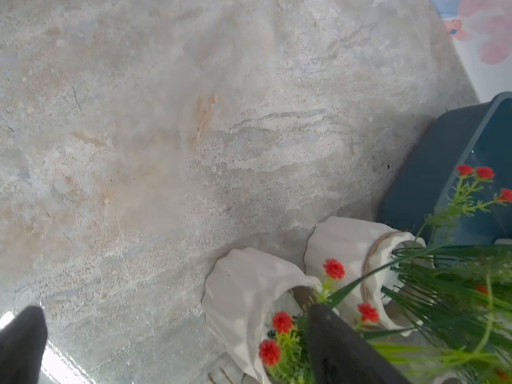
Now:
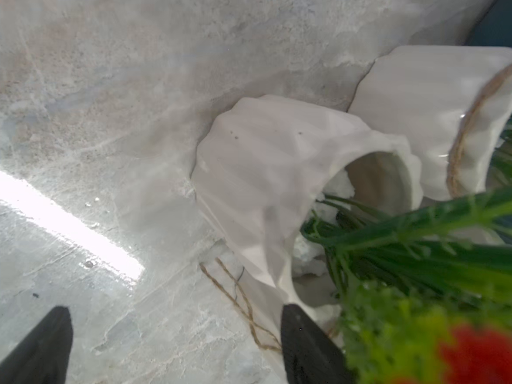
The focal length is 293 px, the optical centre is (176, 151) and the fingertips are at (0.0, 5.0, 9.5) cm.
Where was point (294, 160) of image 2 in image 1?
[258, 290]
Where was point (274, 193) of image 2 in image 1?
[248, 310]
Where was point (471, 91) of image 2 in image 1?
[363, 250]
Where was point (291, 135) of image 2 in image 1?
[256, 274]
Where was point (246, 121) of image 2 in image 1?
[233, 264]
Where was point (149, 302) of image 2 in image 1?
out of view
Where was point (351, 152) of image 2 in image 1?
[284, 285]
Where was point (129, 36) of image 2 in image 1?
[169, 215]
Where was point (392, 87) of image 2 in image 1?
[325, 244]
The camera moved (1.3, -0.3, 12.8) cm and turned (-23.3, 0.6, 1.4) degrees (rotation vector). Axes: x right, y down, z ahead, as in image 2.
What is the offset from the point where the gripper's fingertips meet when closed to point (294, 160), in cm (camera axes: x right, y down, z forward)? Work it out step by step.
In image 1: (258, 290)
Lens distortion: small
Without the rotation = (258, 290) rotated by (23.3, -0.6, -1.4) degrees = (249, 160)
Parallax in x = 249 - 294 = -45 px
Pixels from centre = 249 - 176 = 73 px
Depth = (focal length * move right - pixels from centre * move ahead) / parallax = (293 * 1.3 - 73 * 12.8) / (-45) = (380.9 - 934.4) / (-45) = -553.5 / (-45) = 12.3 cm
Right of the camera = (x - centre x) * depth / focal length = (294 - 176) * 12.3 / 293 = 5.0 cm
Down from the camera = (y - centre y) * depth / focal length = (160 - 151) * 12.3 / 293 = 0.4 cm
From the fingertips = (right, down, depth) - fingertips = (5.0, 0.4, 12.3) - (0.0, 5.0, 9.5) = (5.0, -4.6, 2.8) cm
Between the fingers? no
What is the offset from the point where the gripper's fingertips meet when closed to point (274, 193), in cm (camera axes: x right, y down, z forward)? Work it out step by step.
In image 1: (248, 310)
Lens distortion: small
Without the rotation = (248, 310) rotated by (23.3, -0.6, -1.4) degrees = (239, 176)
Parallax in x = 239 - 274 = -35 px
Pixels from centre = 239 - 176 = 63 px
Depth = (focal length * move right - pixels from centre * move ahead) / parallax = (293 * 1.3 - 63 * 12.8) / (-35) = (380.9 - 806.4) / (-35) = -425.5 / (-35) = 12.2 cm
Right of the camera = (x - centre x) * depth / focal length = (274 - 176) * 12.2 / 293 = 4.1 cm
Down from the camera = (y - centre y) * depth / focal length = (193 - 151) * 12.2 / 293 = 1.7 cm
From the fingertips = (right, down, depth) - fingertips = (4.1, 1.7, 12.2) - (0.0, 5.0, 9.5) = (4.1, -3.3, 2.7) cm
Between the fingers? no
